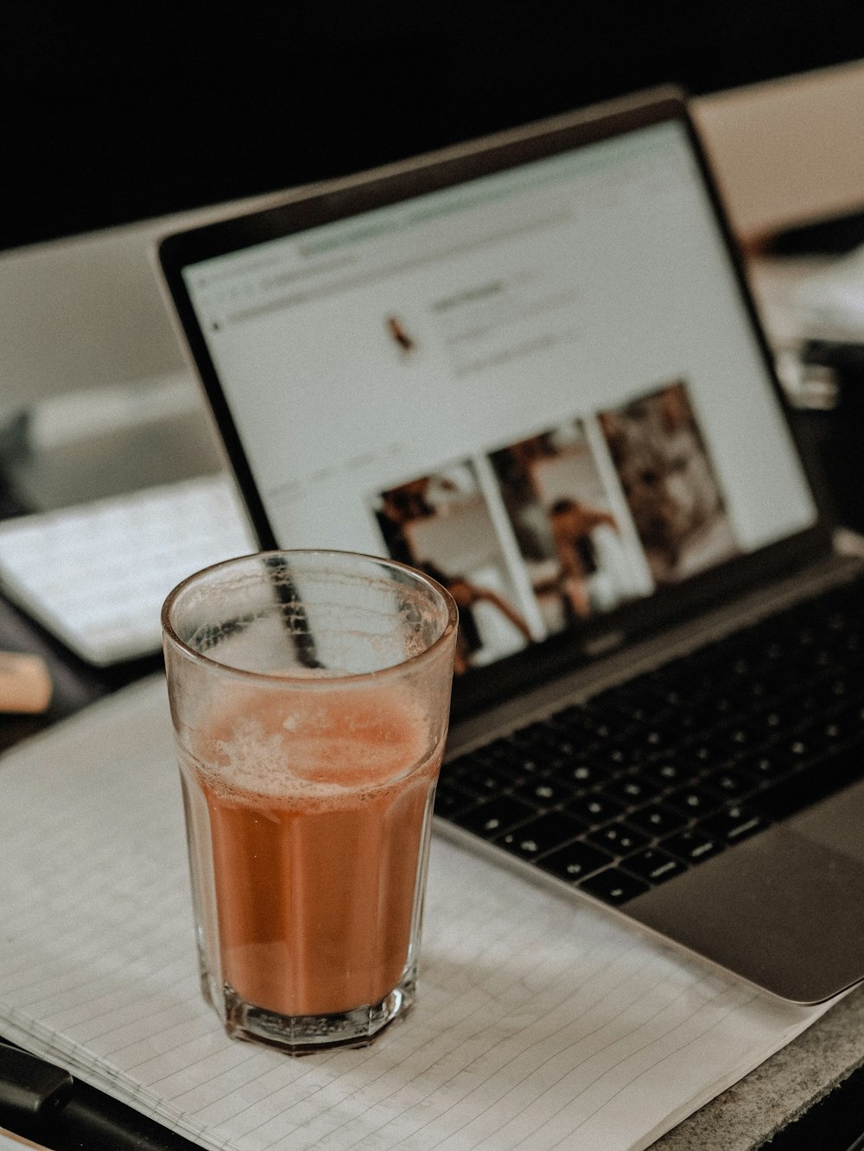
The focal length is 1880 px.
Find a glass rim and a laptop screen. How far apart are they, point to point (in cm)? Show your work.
Glass rim: pixel (310, 679), depth ≈ 49.4 cm
Laptop screen: pixel (505, 384), depth ≈ 71.1 cm
Offset in the image plane ≈ 11.6 cm
Depth offset = 71.1 - 49.4 = 21.7 cm
Distance = √(offset in the image plane² + depth offset²) = √(11.6² + 21.7²) = 24.6 cm
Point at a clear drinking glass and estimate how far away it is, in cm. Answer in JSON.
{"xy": [308, 783], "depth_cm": 50.3}
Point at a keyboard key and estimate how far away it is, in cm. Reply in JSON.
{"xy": [541, 835], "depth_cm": 59.7}
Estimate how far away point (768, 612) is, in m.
0.760
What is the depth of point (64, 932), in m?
0.573
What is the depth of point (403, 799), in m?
0.521
